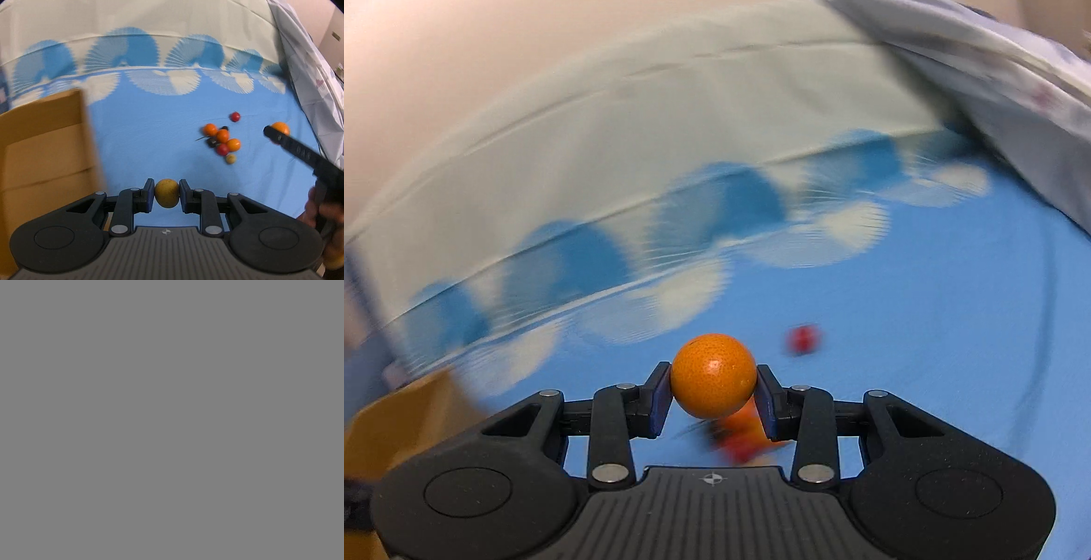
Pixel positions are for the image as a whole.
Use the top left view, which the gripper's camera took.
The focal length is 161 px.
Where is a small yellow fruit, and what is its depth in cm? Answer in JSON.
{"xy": [167, 196], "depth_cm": 12.6}
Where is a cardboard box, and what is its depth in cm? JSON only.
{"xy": [42, 150], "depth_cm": 29.2}
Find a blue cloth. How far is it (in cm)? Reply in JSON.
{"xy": [150, 140], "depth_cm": 39.1}
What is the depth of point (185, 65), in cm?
58.6
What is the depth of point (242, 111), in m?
0.513
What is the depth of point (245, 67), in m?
0.678
